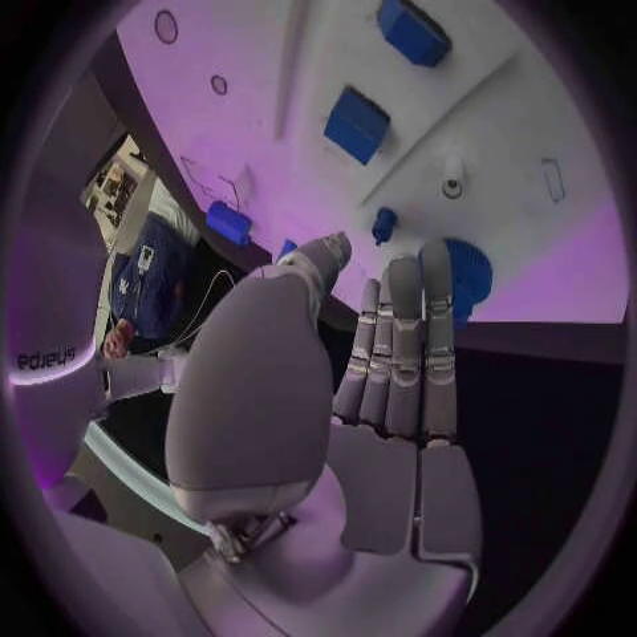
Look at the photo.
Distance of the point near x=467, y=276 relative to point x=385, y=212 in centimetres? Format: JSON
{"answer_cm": 6.6}
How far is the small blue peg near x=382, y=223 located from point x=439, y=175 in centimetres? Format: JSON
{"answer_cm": 4.3}
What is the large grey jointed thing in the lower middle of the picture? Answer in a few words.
A robotic hand
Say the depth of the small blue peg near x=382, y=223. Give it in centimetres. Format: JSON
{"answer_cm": 10.5}
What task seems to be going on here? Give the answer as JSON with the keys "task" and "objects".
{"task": "reaching toward objects on a table, perhaps to pick one up", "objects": "blue items"}
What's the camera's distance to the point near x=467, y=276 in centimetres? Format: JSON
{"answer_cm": 9.6}
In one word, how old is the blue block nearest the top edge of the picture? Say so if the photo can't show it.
Unknown
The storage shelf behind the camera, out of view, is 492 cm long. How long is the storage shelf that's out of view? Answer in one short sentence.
The storage shelf is 492 cm long.
